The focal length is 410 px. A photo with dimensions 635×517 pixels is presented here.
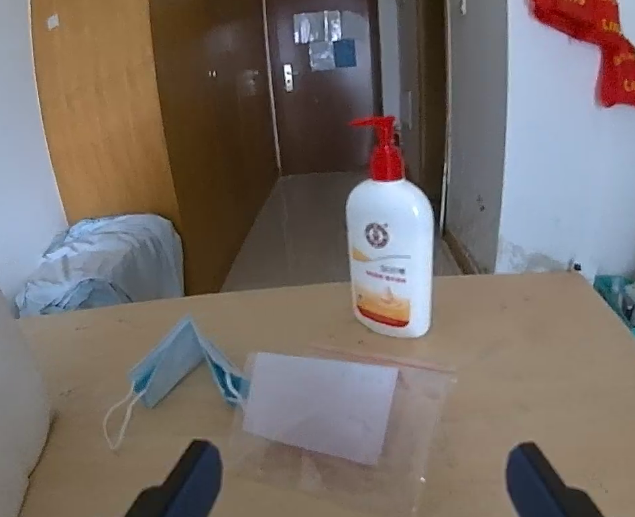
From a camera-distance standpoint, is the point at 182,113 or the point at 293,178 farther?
the point at 293,178

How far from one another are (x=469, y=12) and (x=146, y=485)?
1955 mm

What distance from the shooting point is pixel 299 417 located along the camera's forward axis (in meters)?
0.254

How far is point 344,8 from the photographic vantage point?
131.62 inches

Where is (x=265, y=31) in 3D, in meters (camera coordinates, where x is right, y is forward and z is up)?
(-0.536, 3.447, 2.157)

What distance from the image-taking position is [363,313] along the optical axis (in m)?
0.384

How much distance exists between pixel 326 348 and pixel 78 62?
1674 mm

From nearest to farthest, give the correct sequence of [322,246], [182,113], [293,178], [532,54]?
[532,54], [182,113], [322,246], [293,178]

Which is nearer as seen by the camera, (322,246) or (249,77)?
(322,246)

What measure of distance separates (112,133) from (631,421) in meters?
1.784

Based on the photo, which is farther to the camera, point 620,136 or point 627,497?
point 620,136

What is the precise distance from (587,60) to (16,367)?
1.723 metres

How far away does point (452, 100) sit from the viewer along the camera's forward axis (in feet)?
6.435

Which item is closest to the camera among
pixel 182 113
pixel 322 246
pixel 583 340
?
pixel 583 340

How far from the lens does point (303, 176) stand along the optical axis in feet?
13.226

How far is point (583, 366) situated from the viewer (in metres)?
0.304

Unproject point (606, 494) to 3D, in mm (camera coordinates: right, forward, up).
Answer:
(191, 188, -149)

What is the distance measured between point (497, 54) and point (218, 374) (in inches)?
59.16

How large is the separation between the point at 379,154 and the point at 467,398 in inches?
8.09

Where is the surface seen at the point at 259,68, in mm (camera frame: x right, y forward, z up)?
(-523, 3230, 1637)

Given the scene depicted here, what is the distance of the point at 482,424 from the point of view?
266mm

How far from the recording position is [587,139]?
128.6cm

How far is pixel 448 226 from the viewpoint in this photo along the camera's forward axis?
2264 mm
